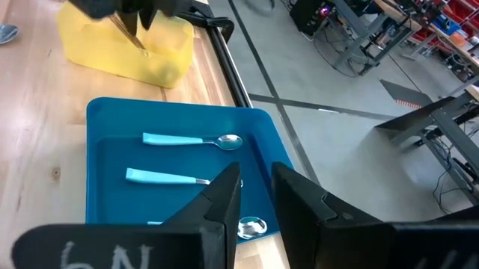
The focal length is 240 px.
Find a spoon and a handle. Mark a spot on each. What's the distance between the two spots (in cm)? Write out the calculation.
Spoon: at (228, 142), depth ≈ 38.9 cm
Handle: at (137, 175), depth ≈ 29.4 cm
Gap in the image plane ≈ 11.3 cm
Depth gap = 38.9 - 29.4 = 9.5 cm
Distance = √(gap in the image plane² + depth gap²) = √(11.3² + 9.5²) = 14.8 cm
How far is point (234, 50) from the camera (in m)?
2.263
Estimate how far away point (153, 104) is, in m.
0.301
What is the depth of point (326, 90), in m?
2.616
